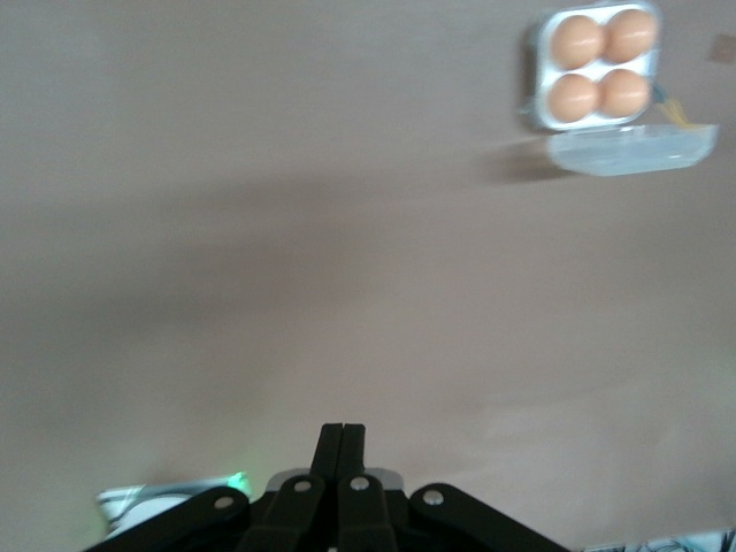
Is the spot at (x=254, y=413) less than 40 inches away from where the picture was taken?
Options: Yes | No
Yes
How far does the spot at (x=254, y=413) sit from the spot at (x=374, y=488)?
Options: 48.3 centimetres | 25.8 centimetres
48.3 centimetres
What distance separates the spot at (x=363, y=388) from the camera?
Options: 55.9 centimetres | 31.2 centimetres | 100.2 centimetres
55.9 centimetres
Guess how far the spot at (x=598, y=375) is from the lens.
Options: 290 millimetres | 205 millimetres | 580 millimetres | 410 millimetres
580 millimetres
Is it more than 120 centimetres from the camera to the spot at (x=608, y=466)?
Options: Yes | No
No
